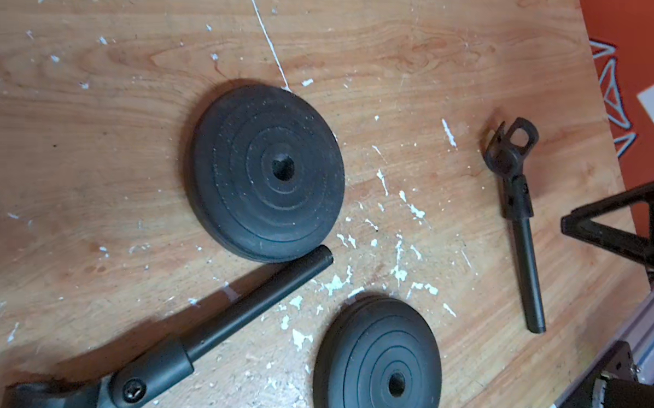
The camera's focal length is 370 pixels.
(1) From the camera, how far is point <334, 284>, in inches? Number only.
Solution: 10.7
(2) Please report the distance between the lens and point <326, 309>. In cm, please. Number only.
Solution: 26.5
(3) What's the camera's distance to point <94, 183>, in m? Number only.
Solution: 0.197
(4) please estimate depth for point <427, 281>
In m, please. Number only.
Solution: 0.326
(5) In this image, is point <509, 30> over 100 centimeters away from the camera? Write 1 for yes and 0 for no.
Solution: 0
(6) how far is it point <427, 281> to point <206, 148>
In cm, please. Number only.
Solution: 21.6
